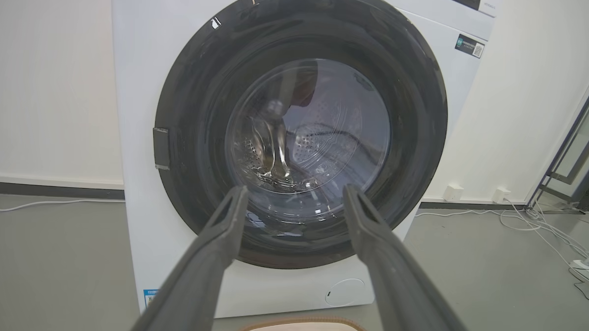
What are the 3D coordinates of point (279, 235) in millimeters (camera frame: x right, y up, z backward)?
(-31, -136, -473)

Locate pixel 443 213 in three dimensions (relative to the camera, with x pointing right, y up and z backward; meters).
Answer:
(0.773, -0.251, -1.232)

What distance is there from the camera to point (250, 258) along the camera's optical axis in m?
0.47

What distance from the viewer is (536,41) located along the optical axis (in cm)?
97.9

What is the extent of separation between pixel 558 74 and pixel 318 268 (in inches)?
59.58

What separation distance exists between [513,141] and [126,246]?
1765mm

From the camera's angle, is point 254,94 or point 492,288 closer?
point 254,94

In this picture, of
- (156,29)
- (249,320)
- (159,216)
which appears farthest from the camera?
(249,320)

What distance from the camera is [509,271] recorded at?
35.94 inches

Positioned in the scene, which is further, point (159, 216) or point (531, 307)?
point (531, 307)

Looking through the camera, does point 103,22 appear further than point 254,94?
Yes

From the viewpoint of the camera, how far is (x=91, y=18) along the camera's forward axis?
30.47 inches

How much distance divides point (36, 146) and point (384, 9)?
1.32 m

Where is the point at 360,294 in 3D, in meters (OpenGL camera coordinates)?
(0.182, -0.361, -0.671)

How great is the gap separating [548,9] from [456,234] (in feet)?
3.50

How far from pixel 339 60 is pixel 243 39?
0.15 metres

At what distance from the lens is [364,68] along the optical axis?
377mm

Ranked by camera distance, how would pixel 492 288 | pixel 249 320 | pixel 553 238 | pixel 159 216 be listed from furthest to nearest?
1. pixel 553 238
2. pixel 492 288
3. pixel 249 320
4. pixel 159 216

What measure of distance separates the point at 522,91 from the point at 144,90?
150.4 cm

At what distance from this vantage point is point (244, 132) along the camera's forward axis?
41.1cm

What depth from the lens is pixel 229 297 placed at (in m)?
0.56

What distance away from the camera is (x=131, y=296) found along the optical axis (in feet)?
2.05

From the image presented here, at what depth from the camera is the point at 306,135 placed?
1.494 ft
